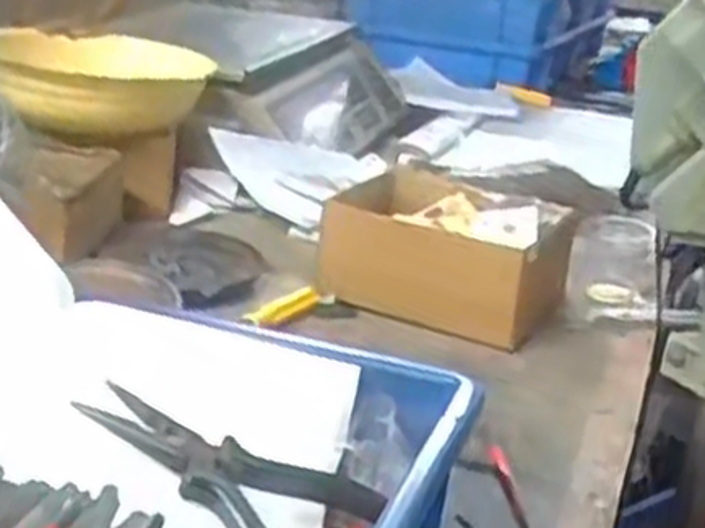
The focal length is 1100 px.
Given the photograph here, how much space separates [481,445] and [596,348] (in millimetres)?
145

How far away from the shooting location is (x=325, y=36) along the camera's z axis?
47.25 inches

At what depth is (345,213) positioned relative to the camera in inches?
28.24

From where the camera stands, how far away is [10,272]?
1.718 feet

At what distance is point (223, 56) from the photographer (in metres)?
1.329

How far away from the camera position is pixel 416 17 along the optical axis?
53.96 inches

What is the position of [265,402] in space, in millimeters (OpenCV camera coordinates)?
(-41, 66, 523)

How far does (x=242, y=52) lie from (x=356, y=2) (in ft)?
0.573

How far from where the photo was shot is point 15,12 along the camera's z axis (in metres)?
1.149

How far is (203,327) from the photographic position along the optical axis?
52.6cm

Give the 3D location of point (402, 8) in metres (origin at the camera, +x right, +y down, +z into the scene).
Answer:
(0.061, -0.316, 1.369)

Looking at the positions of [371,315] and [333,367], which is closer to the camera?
[333,367]

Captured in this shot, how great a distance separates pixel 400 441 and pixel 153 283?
24.9 cm

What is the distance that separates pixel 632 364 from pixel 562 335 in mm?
59

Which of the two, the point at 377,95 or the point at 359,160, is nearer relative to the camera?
the point at 359,160

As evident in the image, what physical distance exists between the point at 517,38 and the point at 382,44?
0.600 feet

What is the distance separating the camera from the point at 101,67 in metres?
0.929

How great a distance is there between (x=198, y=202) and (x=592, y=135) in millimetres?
499

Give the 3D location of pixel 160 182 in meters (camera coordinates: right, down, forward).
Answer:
(-0.164, -0.069, 0.931)

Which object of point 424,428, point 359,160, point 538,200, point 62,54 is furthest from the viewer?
point 359,160

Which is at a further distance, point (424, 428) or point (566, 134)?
point (566, 134)

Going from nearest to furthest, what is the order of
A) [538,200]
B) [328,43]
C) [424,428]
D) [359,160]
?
[424,428] → [538,200] → [359,160] → [328,43]

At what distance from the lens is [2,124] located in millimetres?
722
